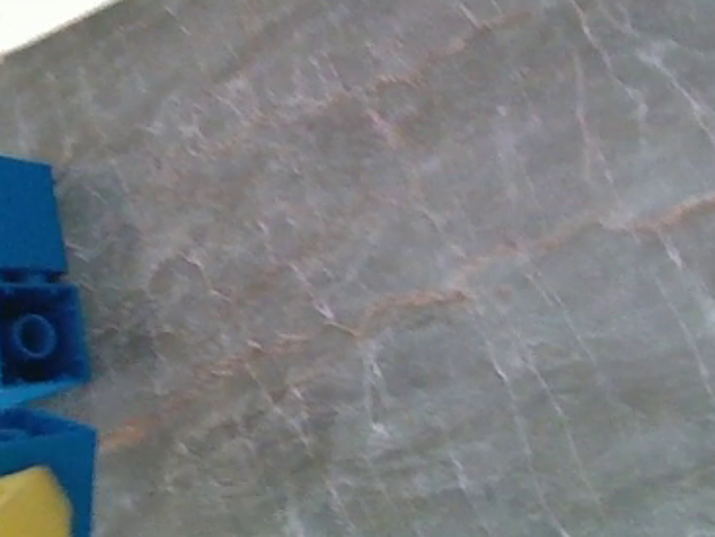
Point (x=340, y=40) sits nineteen centimetres from the camera.
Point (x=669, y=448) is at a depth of fifteen centimetres.
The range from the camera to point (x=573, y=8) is sixteen centimetres.
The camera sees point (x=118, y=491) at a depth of twenty-three centimetres.
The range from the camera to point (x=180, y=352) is twenty-two centimetres.
